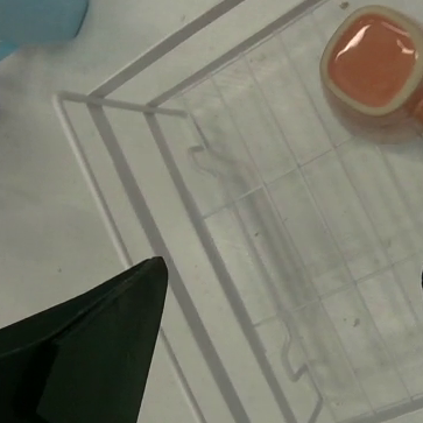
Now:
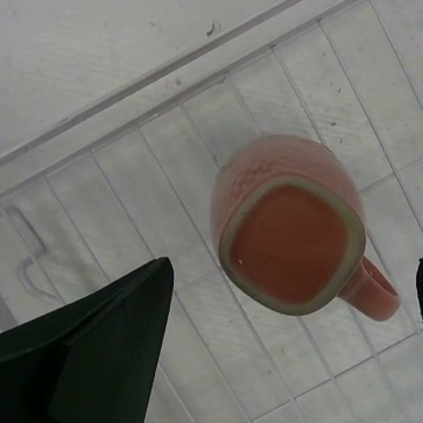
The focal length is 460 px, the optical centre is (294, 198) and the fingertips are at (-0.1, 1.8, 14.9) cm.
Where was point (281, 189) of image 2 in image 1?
[365, 17]
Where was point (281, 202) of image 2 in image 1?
[365, 27]
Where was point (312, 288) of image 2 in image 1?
[388, 94]
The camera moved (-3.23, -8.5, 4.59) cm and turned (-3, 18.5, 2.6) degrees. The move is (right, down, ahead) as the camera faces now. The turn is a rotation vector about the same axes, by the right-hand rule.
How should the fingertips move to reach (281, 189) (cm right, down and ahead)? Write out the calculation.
Match in image 1: (365, 17)
Lens distortion: small
With the camera's turn undone = (365, 17) rotated by (3, -18.5, -2.6) degrees = (206, -12)
Shift in y = -12 − 189 = -201 px
Pixels from centre = -12 − 198 = -210 px
Depth = (focal length × move down − pixels from centre × move ahead) / shift = (460 × (-8.5) − (-210) × 4.59) / (-201) = (-3910 − (-963.9)) / (-201) = -2946.1 / (-201) = 14.7 cm
Right of the camera = (x − centre x) × depth / focal length = (281 − 294) × 14.7 / 460 = -0.4 cm
Down from the camera = (y − centre y) × depth / focal length = (189 − 198) × 14.7 / 460 = -0.3 cm
Offset = (right, down, depth) − fingertips = (-0.4, -0.3, 14.7) − (-0.1, 1.8, 14.9) = (-0.3, -2.1, -0.2) cm
Would closing now pinch that exact spot? maybe
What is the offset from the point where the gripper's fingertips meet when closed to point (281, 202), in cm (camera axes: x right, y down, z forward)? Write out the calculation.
Match in image 1: (365, 27)
Lens distortion: small
With the camera's turn undone = (365, 27) rotated by (3, -18.5, -2.6) degrees = (206, -2)
Shift in y = -2 − 202 = -204 px
Pixels from centre = -2 − 198 = -200 px
Depth = (focal length × move down − pixels from centre × move ahead) / shift = (460 × (-8.5) − (-200) × 4.59) / (-204) = (-3910 − (-918)) / (-204) = -2992 / (-204) = 14.7 cm
Right of the camera = (x − centre x) × depth / focal length = (281 − 294) × 14.7 / 460 = -0.4 cm
Down from the camera = (y − centre y) × depth / focal length = (202 − 198) × 14.7 / 460 = 0.1 cm
Offset = (right, down, depth) − fingertips = (-0.4, 0.1, 14.7) − (-0.1, 1.8, 14.9) = (-0.3, -1.7, -0.2) cm
Would closing now pinch that exact spot? maybe
